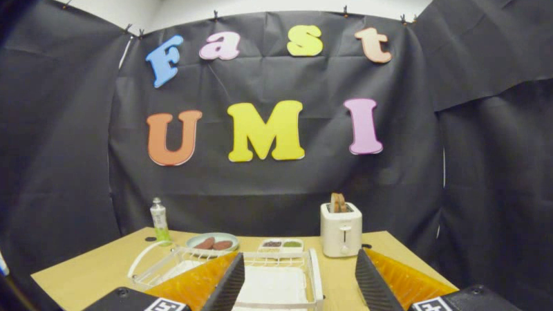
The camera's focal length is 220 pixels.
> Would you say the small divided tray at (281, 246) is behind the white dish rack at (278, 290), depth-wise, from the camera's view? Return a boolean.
true
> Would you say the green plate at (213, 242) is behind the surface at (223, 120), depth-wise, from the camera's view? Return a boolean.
false
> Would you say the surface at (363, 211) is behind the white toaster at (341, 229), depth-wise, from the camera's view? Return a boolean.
true
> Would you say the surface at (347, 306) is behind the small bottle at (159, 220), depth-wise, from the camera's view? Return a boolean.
false
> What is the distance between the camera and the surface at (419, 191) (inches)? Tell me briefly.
Looking through the camera, the surface at (419, 191) is about 36.2in away.
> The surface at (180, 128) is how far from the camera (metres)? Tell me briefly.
The distance between the lens and the surface at (180, 128) is 1.021m.
